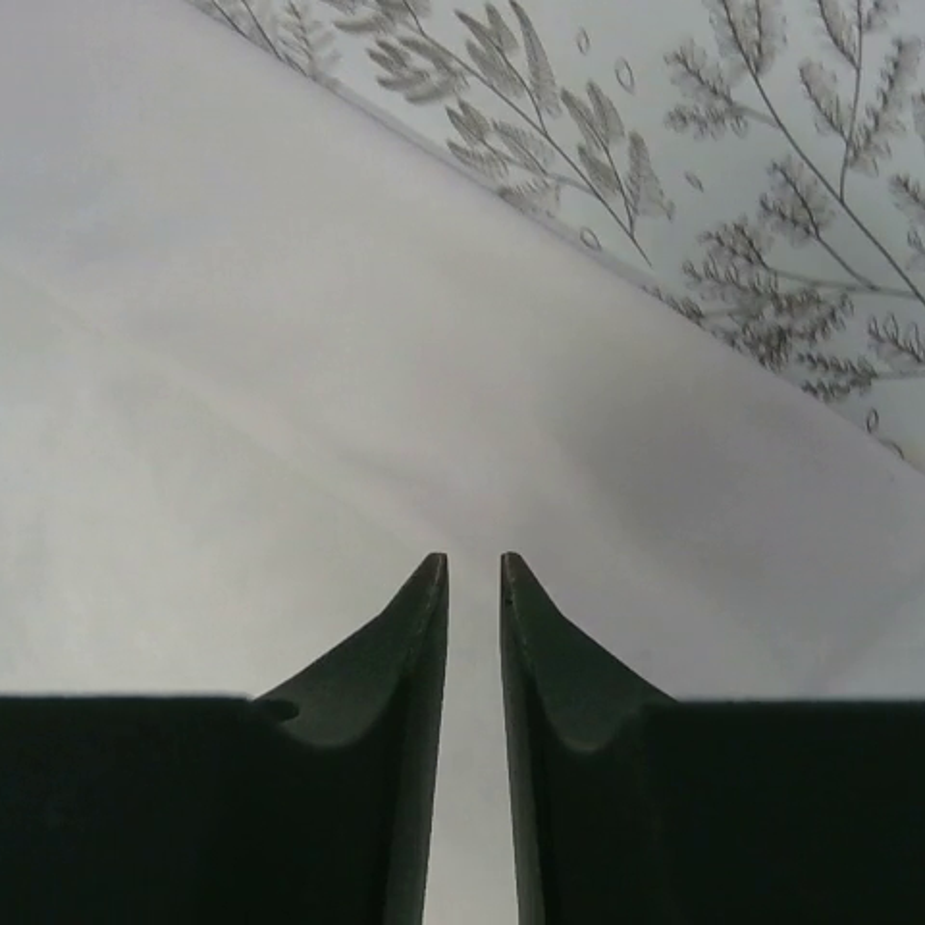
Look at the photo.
[INFO] claw tip to the white fabric near [211, 357] distance: 12.9 centimeters
